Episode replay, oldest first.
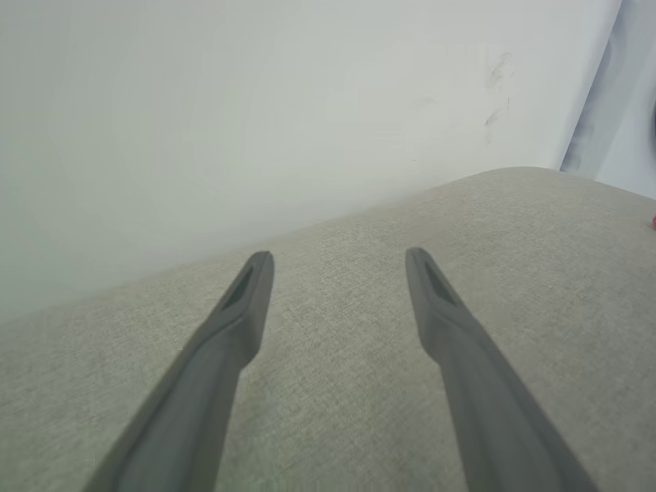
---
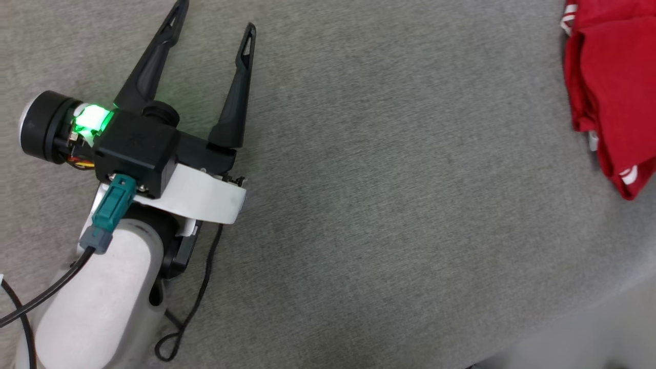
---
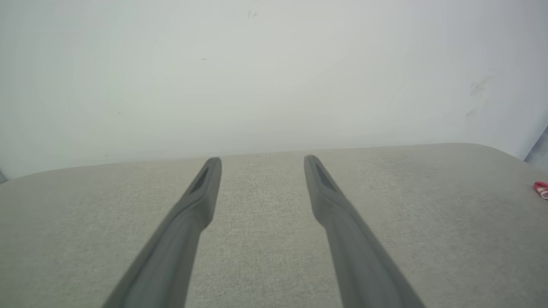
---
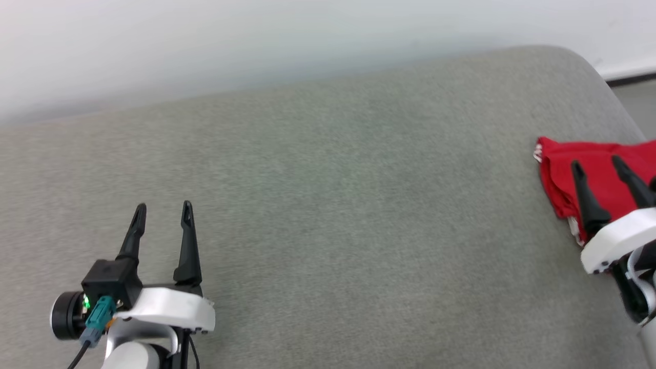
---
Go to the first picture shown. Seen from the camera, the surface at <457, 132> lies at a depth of 59.3 cm.
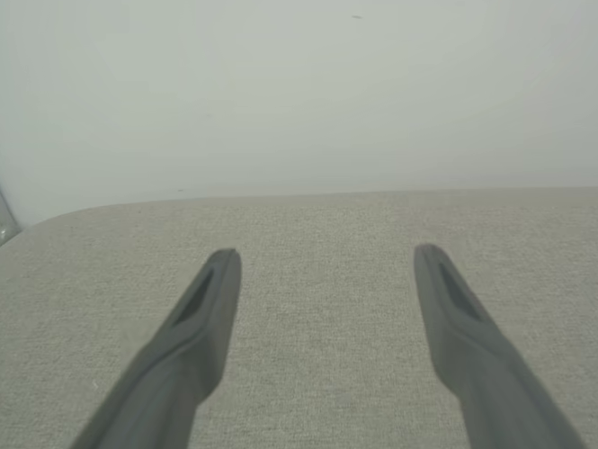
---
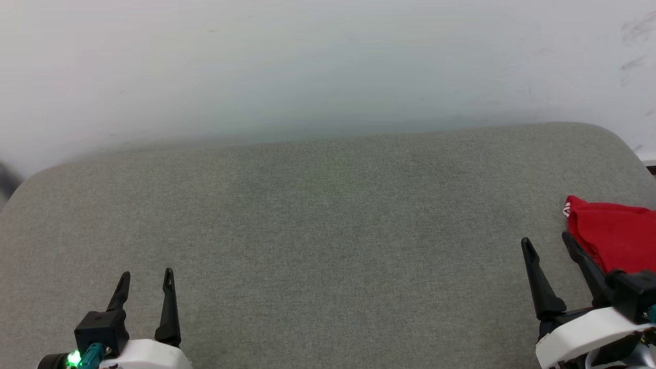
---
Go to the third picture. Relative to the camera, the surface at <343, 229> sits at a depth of 6.6 cm.
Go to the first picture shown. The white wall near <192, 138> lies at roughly 35.2 cm from the camera.
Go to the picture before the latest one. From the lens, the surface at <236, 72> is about 59.5 cm away.
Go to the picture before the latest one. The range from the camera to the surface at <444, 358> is 7.9 cm.
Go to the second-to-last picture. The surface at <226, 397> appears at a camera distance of 25.5 cm.
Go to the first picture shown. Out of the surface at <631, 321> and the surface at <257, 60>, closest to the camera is the surface at <631, 321>.
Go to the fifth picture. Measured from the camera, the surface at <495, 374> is 6.6 cm away.
